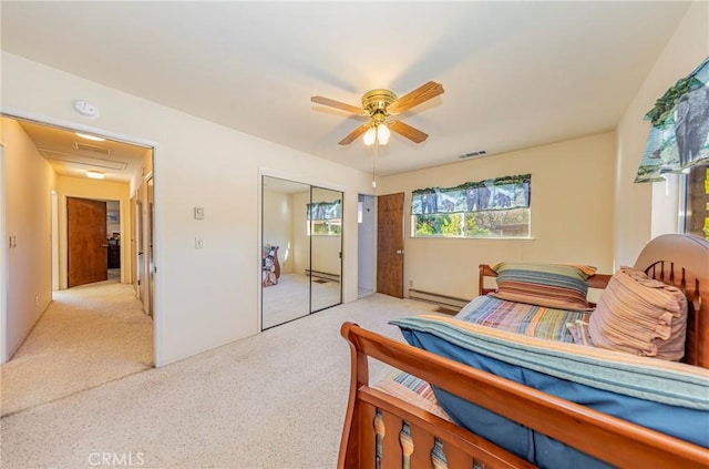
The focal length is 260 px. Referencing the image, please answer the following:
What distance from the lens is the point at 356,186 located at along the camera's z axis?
15.9 ft

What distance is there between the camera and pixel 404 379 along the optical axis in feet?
4.05

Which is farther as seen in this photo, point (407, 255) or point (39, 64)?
point (407, 255)

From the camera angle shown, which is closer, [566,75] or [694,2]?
[694,2]

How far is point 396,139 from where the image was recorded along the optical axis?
10.8 ft

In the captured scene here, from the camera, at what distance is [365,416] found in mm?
1054

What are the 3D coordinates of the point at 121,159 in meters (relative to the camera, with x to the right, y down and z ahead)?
(-3.49, -1.13, 3.96)

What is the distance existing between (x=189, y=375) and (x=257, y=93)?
2.51 meters

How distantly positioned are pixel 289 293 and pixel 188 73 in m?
3.05

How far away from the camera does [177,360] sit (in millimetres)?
2559

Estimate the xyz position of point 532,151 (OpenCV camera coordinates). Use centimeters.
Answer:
(245, -114, 365)

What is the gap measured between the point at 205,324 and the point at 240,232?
1.06m

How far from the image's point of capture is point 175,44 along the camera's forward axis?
5.55 feet

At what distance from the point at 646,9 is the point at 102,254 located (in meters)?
9.00

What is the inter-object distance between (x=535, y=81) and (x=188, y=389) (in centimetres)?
365

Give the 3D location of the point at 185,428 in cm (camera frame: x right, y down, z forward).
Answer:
(-110, 126, 172)

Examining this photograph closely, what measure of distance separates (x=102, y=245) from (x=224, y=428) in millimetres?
6843

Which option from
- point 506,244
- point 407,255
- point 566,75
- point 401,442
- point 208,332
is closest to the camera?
point 401,442

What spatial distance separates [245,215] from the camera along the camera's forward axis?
10.5ft

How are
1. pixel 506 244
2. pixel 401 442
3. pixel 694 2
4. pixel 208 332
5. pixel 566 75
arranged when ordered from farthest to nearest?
1. pixel 506 244
2. pixel 208 332
3. pixel 566 75
4. pixel 694 2
5. pixel 401 442

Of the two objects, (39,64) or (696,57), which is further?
(39,64)

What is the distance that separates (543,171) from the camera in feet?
11.7

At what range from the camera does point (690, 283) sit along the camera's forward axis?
1.08 meters
